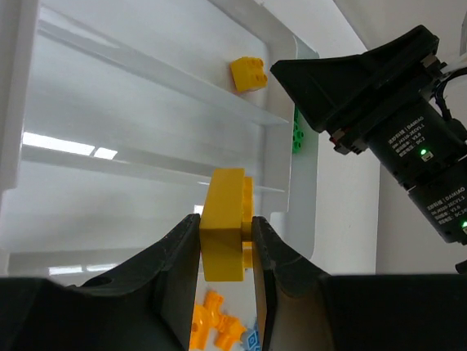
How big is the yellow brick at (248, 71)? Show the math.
Real span ≈ 3.5 cm
Edge pixels: (244, 56), (253, 90)
Span in pixels = √((253 − 244)² + (90 − 56)²) = 35 px
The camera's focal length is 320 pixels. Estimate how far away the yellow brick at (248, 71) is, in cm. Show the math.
Distance = focal length × real span / span in pixels = 320 × 3.5 / 35 = 32.0 cm
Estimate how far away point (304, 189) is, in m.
0.42
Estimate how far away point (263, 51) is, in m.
0.38
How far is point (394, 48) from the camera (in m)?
0.22
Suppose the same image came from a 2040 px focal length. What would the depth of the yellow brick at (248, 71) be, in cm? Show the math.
Distance = focal length × real span / span in pixels = 2040 × 3.5 / 35 = 204.0 cm
